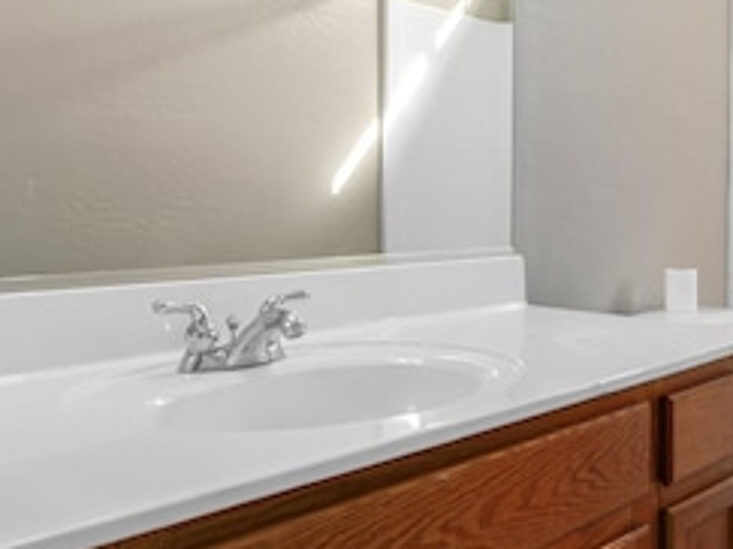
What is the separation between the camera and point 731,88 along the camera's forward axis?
7.92 feet

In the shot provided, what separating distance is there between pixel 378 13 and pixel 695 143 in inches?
44.6

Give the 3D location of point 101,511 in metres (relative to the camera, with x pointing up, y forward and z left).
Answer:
(-0.17, 0.71, 0.19)

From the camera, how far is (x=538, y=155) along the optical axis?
6.11 feet

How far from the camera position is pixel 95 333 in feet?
4.10

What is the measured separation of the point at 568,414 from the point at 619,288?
1.02 m

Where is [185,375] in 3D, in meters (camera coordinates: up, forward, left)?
(-0.12, 1.21, 0.22)

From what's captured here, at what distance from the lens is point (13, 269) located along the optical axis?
1.21 metres

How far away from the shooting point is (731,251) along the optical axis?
8.00ft

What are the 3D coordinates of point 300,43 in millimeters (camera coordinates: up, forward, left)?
(375, 1450, 101)

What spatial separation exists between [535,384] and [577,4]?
3.62 ft

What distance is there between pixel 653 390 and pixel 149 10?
90cm

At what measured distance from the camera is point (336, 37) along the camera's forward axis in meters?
1.50

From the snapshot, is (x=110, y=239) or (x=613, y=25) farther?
(x=613, y=25)

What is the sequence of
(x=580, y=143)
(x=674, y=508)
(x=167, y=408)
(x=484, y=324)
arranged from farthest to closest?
(x=580, y=143) > (x=484, y=324) > (x=674, y=508) > (x=167, y=408)

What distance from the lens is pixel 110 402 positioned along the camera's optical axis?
1085mm

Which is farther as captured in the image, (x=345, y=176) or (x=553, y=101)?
(x=553, y=101)

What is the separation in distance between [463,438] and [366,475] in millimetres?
141

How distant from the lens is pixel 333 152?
1535 millimetres

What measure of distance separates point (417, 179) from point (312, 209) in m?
0.25

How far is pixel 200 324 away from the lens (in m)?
1.23

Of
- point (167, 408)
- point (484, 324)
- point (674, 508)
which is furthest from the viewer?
point (484, 324)

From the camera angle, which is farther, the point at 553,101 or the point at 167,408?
the point at 553,101
